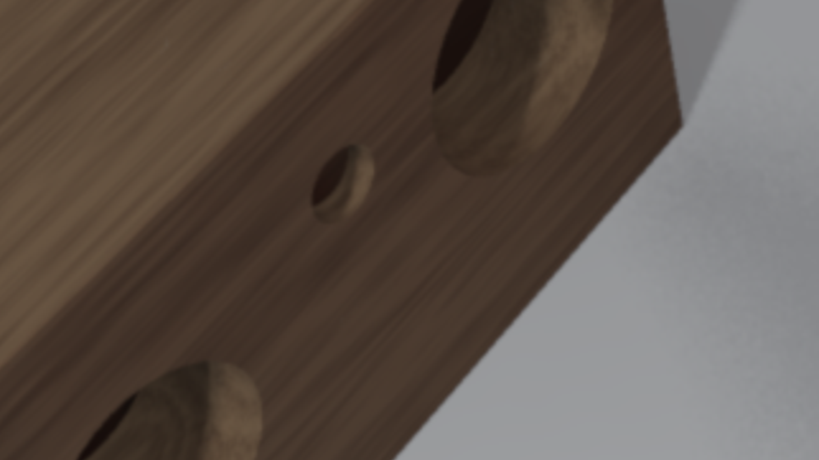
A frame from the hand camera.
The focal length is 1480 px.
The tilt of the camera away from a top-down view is 39°.
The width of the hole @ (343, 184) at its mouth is 1.4cm.
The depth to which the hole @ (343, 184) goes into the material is 0.6cm.
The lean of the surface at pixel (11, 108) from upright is 90°.
